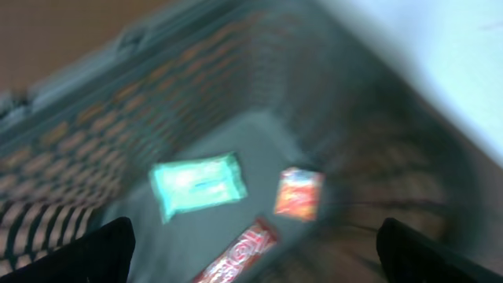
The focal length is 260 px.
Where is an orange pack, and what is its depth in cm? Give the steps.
Location: (299, 192)
Endpoints: (293, 218), (304, 169)
Size in the image = sqrt((304 - 293)**2 + (218 - 169)**2) = 50 px
Physical size ~ 8.0 cm
Depth = focal length * physical size / size in the image = 260 * 8.0 / 50 = 41.6 cm
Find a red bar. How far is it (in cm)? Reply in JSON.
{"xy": [240, 253], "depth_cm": 39.2}
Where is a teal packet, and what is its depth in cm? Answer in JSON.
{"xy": [197, 186], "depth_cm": 41.6}
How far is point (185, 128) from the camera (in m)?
0.37
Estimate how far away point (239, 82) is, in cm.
35.2
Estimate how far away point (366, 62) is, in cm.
27.2
